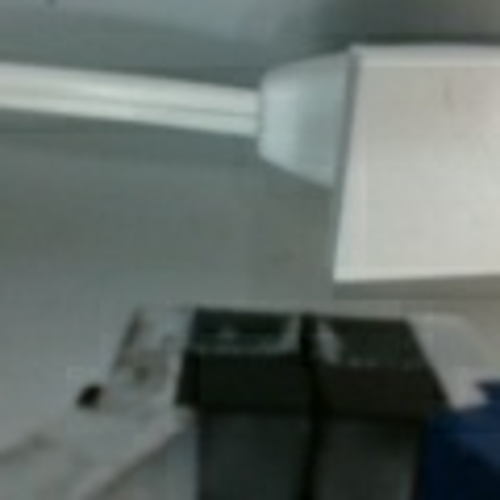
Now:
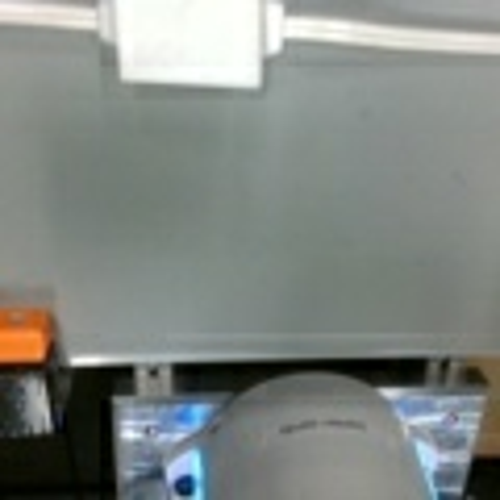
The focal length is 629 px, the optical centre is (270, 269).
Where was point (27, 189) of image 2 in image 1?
[99, 371]
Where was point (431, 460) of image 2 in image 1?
out of view
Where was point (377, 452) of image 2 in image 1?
out of view
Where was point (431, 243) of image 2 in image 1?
out of view
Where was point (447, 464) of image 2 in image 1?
out of view
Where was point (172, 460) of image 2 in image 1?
out of view
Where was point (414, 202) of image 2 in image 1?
out of view
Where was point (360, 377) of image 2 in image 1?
out of view
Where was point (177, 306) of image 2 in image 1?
out of view
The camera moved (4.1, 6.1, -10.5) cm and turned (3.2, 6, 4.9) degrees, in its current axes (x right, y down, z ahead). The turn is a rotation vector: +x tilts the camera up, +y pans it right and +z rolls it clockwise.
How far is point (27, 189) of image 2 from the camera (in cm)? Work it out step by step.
Match in image 1: (99, 371)
Lens distortion: small
Corrected for the turn = (99, 371) rotated by (-3.2, -6, -4.9) degrees = (35, 429)
Shift in y = 429 − 189 = 240 px
Pixels from centre = 429 − 269 = 160 px
Depth = (focal length × move down − pixels from centre × move ahead) / shift = (629 × 6.1 − 160 × (-10.5)) / 240 = (3836.9 − (-1680)) / 240 = 5516.9 / 240 = 23.0 cm
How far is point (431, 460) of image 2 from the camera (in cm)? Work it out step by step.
Match in image 1: out of view, so can't triangulate
Estimated depth ≈ 45.5 cm
